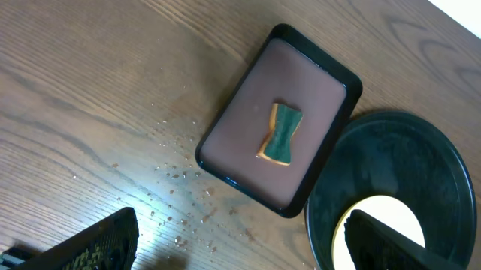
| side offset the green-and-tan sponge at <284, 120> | 6.9 cm right. |
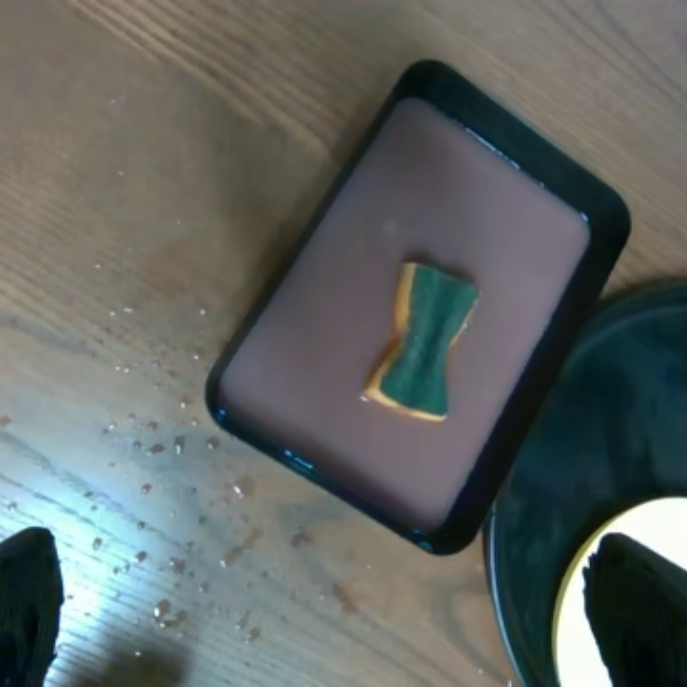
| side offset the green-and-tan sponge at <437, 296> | 7.3 cm right. |
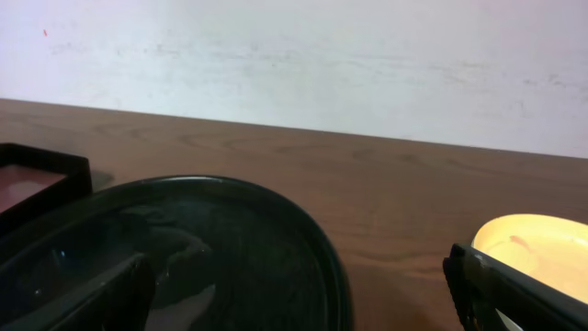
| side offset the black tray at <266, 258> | 2.6 cm left. |
